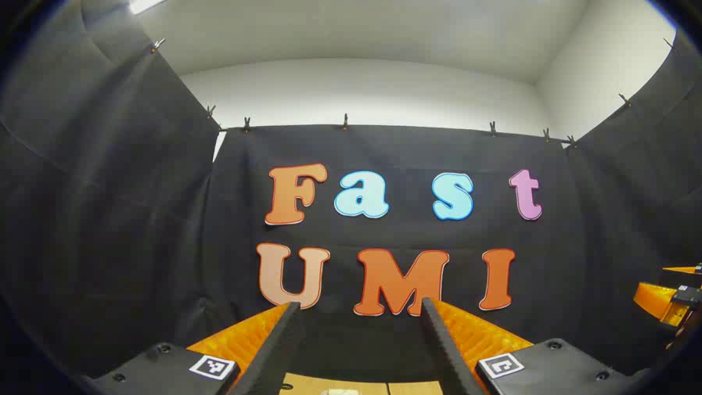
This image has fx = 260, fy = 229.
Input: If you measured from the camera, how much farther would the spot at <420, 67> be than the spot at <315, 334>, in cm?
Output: 89.6
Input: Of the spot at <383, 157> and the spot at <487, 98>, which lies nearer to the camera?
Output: spot at <383, 157>
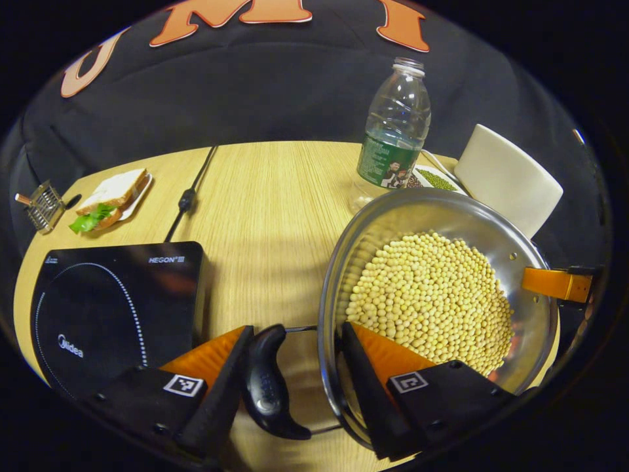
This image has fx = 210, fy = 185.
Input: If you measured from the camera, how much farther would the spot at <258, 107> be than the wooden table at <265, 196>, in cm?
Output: 6.6
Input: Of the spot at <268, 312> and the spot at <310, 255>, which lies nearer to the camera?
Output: spot at <268, 312>
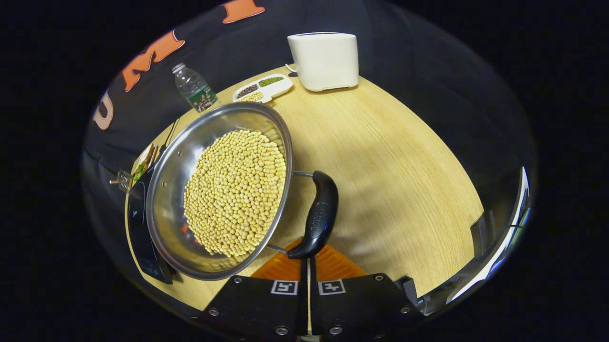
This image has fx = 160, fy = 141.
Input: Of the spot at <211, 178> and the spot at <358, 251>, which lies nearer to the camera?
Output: spot at <358, 251>
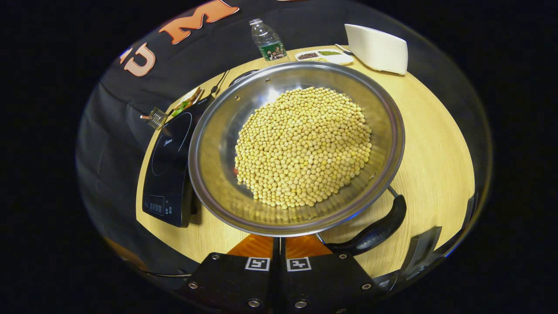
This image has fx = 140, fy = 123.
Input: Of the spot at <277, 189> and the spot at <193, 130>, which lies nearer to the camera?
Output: spot at <277, 189>
